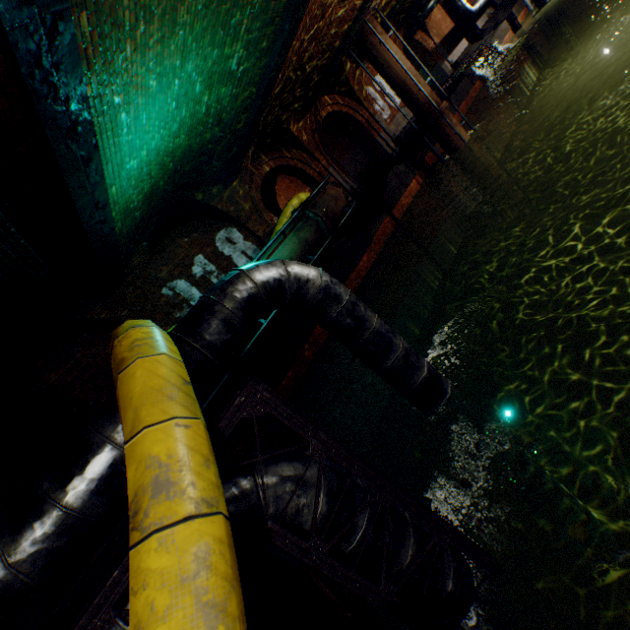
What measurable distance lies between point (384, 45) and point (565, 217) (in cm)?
895

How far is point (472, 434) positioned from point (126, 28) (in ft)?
21.8

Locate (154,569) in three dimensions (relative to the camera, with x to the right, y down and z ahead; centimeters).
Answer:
(-62, 98, 122)

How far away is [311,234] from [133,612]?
25.4 feet

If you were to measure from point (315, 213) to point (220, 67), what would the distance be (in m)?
3.55

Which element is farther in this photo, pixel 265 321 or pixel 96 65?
pixel 265 321

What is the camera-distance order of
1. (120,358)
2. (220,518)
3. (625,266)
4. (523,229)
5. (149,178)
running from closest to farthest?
(220,518) < (120,358) < (149,178) < (625,266) < (523,229)

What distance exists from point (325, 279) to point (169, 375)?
2.38 metres

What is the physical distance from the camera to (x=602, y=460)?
6.05m

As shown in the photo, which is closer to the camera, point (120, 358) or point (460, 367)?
point (120, 358)

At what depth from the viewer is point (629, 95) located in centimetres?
1366

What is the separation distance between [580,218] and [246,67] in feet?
37.4

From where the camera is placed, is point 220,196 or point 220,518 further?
point 220,196

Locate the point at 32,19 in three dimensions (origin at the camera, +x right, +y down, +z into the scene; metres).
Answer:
(-2.10, -2.21, 2.35)

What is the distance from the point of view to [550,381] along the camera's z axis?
788cm

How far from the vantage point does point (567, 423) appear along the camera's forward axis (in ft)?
22.8

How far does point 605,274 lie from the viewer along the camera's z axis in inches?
343

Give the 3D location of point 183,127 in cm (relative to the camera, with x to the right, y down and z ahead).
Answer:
(-268, -382, 641)

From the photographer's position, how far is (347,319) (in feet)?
12.9

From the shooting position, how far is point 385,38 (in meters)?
11.5

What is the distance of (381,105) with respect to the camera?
56.5 feet

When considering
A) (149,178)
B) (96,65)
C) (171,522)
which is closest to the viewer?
(171,522)

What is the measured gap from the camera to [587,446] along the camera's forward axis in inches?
252
